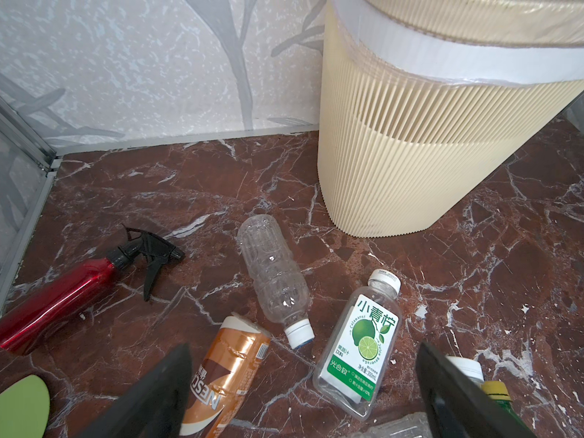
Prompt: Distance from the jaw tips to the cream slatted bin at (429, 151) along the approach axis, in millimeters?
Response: About 173 mm.

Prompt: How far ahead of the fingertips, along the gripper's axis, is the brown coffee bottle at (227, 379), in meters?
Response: About 0.090 m.

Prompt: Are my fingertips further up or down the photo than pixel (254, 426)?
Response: Up.

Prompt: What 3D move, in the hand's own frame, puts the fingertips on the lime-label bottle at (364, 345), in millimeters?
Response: 72 mm to the right / 161 mm down / 129 mm forward.

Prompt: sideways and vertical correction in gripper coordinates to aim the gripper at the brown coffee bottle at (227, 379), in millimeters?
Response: 73 mm to the left / 154 mm down.

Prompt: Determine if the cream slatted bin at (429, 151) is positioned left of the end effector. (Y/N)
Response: N.

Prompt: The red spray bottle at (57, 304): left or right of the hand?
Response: Left.

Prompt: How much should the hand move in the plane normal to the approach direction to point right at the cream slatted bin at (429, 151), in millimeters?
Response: 122 mm to the right / 36 mm up.

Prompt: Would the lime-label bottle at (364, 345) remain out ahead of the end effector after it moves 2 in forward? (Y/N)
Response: Y.

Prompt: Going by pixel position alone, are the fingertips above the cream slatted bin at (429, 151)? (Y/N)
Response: N.

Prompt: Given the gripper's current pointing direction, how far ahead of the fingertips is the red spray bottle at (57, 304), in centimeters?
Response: About 15.6 cm.

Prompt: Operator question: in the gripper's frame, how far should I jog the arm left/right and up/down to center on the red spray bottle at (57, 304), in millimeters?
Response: 285 mm to the left / 124 mm down.

